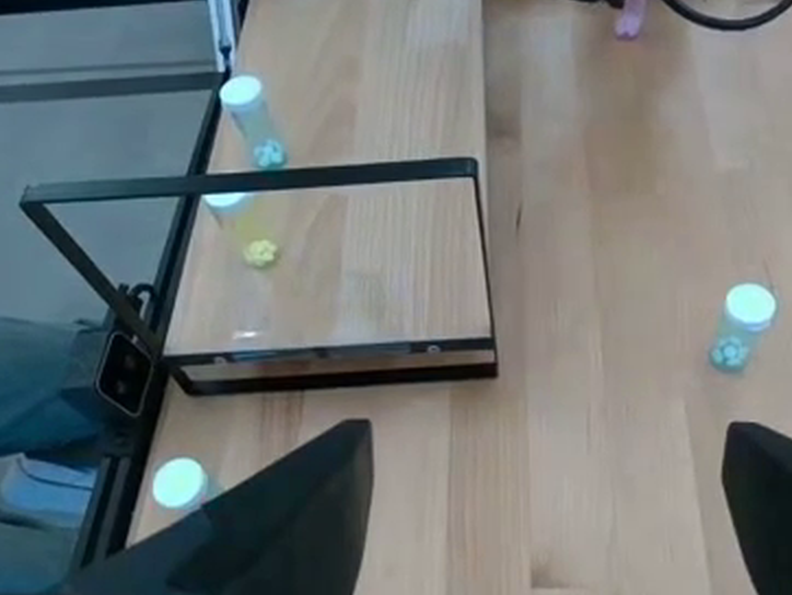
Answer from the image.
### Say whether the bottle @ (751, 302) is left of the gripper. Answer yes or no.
No

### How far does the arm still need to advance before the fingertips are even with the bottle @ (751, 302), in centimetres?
27.6 cm

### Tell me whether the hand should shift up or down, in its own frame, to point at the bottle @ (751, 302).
Down

